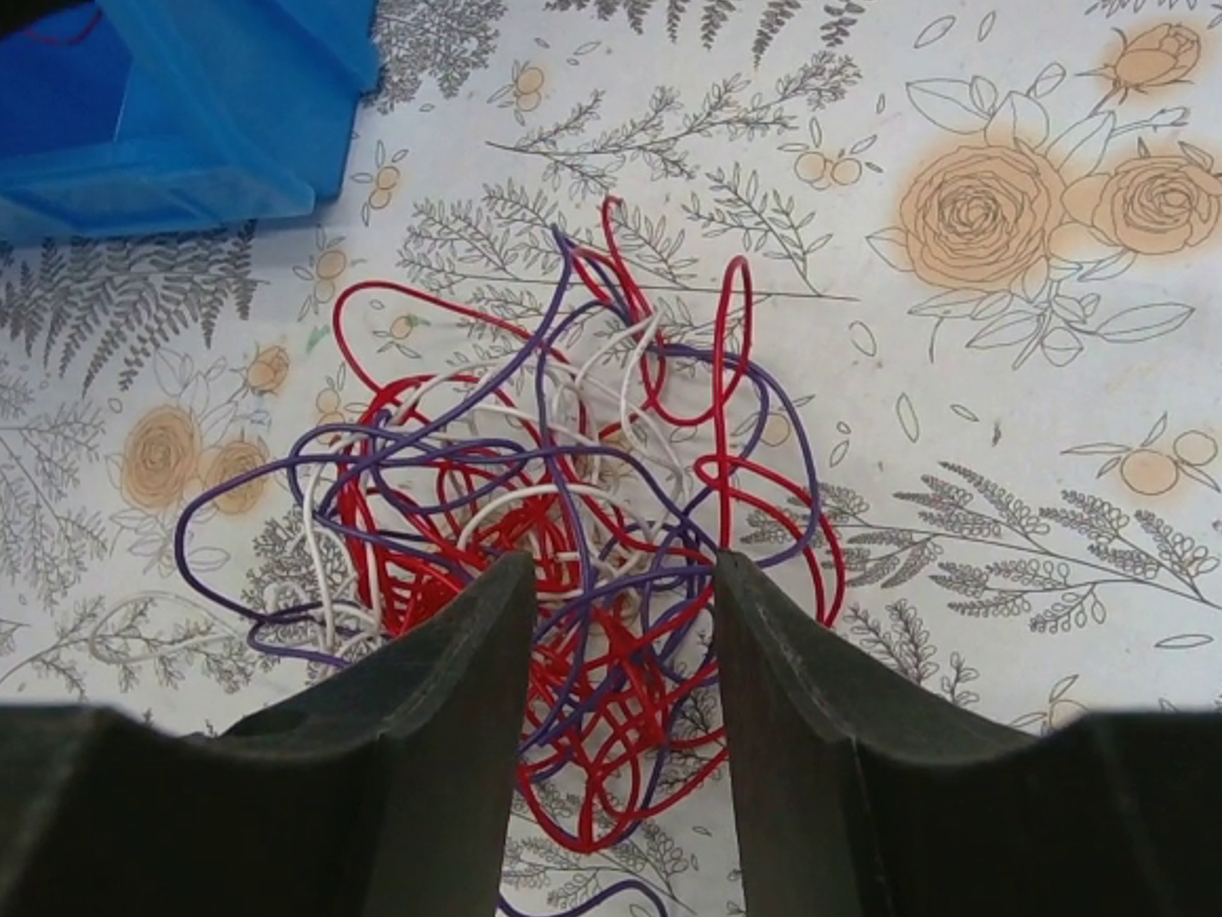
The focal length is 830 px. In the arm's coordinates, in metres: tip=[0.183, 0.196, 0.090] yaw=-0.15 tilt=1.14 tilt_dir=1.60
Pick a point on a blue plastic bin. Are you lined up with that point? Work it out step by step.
Blue plastic bin: pixel (201, 110)
Spot straight below the gripper: (737, 601)
Gap right in the picture ≈ -0.132 m
Gap up in the picture ≈ 0.136 m
Picture right, in the arm's axes = (cos(yaw), sin(yaw)) = (cos(-0.15), sin(-0.15)) = (0.989, -0.149)
Picture up, in the arm's axes = (-sin(yaw), cos(yaw)) = (0.149, 0.989)
Move = gap right * picture right + gap up * picture up = -0.132 * (0.989, -0.149) + 0.136 * (0.149, 0.989) = (-0.110, 0.154) m
Goal = tip + move = (0.183, 0.196) + (-0.110, 0.154) = (0.073, 0.350) m
Distance to move = sqrt((-0.110)^2 + 0.154^2) = 0.189 m
Lined up (within 0.02 m)? 0.189 >= 0.02, so no
